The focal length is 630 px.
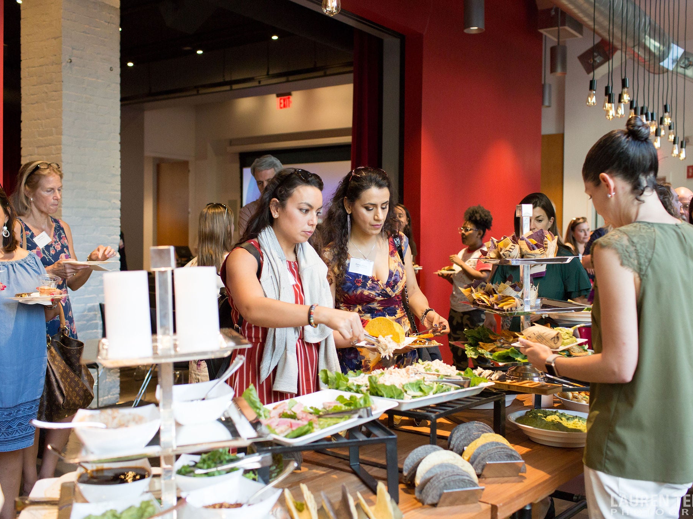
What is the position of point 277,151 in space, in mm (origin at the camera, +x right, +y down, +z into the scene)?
(-1207, -1879, 10920)

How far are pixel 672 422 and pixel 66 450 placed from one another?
3.59 meters

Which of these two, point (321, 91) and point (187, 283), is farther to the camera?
point (321, 91)

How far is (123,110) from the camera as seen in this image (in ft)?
34.5

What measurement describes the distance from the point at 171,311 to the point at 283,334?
902 mm

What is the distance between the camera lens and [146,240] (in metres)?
12.0

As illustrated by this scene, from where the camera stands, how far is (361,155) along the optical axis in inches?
241

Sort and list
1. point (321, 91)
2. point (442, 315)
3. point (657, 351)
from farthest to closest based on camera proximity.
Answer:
1. point (321, 91)
2. point (442, 315)
3. point (657, 351)

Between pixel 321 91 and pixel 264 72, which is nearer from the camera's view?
pixel 264 72

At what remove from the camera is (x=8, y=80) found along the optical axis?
9431mm

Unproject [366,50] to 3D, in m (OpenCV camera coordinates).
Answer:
(0.20, -2.00, 6.02)

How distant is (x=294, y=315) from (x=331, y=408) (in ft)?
0.96

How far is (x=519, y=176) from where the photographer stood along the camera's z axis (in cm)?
751

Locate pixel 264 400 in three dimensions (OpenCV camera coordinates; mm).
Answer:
(-265, 459, 2038)

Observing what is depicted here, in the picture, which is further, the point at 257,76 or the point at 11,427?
the point at 257,76

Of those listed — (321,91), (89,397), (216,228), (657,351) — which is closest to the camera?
(657,351)

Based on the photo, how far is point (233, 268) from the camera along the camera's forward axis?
1.94m

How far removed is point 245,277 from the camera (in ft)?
6.26

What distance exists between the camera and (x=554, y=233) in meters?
3.97

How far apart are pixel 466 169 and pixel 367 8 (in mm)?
2085

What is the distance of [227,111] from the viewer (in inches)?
441

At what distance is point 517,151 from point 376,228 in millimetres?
5233

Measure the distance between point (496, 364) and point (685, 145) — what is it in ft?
25.2
